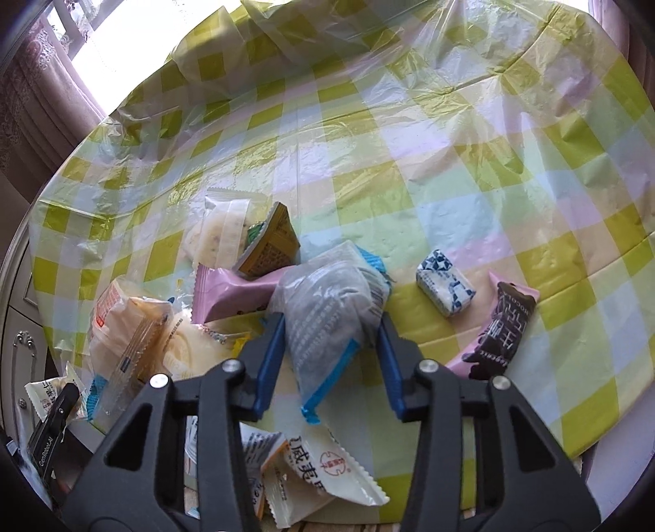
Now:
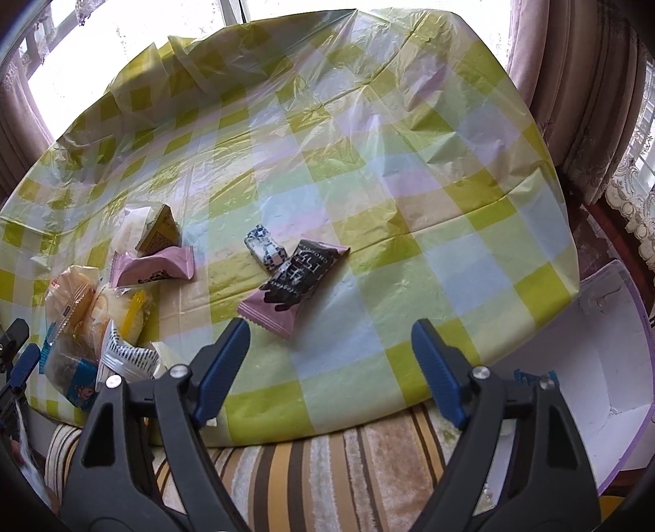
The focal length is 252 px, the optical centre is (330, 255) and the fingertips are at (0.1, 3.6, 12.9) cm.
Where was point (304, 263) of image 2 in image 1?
[515, 323]
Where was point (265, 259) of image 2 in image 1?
[454, 306]
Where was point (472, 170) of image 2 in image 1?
[623, 203]
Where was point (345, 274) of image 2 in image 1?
[536, 327]
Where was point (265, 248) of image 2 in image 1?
[451, 289]
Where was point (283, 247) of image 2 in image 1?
[474, 290]
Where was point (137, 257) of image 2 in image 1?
[240, 282]
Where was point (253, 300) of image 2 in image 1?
[452, 374]
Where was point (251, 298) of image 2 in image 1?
[452, 371]
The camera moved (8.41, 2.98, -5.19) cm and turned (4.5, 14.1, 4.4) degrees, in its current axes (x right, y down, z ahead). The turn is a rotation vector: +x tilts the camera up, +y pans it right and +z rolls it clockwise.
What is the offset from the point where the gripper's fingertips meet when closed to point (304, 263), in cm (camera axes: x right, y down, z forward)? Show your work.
In image 1: (515, 323)
Lens distortion: too large to triangulate
Depth ≈ 16.4 cm
Right of the camera = (x − centre x) × depth ÷ focal length = (304 − 330) × 16.4 ÷ 252 = -1.7 cm
Down from the camera = (y − centre y) × depth ÷ focal length = (263 − 255) × 16.4 ÷ 252 = 0.5 cm
Offset = (right, down, depth) − fingertips = (-1.7, 0.5, 16.4) − (0.1, 3.6, 12.9) = (-1.8, -3.1, 3.5) cm
Is that point where the fingertips would close? no
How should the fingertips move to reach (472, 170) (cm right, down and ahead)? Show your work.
In image 1: (623, 203)
Lens distortion: too large to triangulate
Depth ≈ 21.4 cm
Right of the camera ≈ 14.2 cm
Down from the camera ≈ -8.4 cm
Offset = (right, down, depth) − fingertips = (14.2, -8.4, 21.4) − (0.1, 3.6, 12.9) = (14.1, -12.0, 8.5) cm
Is that point where the fingertips would close? no
